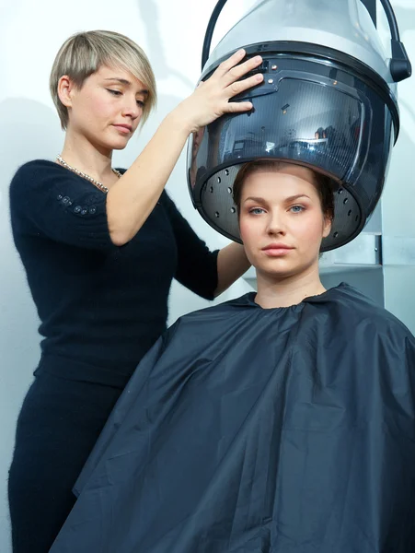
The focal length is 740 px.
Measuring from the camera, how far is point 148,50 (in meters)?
2.62

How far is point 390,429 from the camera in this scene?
3.87 ft

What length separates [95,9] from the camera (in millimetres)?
2477

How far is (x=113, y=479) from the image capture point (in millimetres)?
1314

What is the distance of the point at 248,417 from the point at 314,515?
0.20m

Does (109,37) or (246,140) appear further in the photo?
(109,37)

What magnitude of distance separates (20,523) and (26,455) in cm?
13

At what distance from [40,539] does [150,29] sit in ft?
6.05

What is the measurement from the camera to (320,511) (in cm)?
112

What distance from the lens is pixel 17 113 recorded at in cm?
231

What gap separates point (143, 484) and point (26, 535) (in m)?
0.29

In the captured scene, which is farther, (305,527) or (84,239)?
(84,239)

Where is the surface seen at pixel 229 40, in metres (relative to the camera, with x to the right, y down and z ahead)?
(0.04, -0.44, 1.37)

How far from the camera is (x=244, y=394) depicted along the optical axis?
1.30m

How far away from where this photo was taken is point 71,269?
1.47 metres

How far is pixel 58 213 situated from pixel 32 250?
0.52ft

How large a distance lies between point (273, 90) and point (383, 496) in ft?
2.22

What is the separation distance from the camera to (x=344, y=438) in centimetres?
118

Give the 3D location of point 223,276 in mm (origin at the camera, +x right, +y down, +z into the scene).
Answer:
(39, 1, 1847)

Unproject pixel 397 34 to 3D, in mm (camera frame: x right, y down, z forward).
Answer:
(360, -458, 1409)

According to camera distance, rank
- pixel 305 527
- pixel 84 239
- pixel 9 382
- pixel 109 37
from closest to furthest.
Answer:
1. pixel 305 527
2. pixel 84 239
3. pixel 109 37
4. pixel 9 382

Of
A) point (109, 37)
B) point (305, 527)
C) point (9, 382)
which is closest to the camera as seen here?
point (305, 527)

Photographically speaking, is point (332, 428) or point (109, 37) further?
point (109, 37)
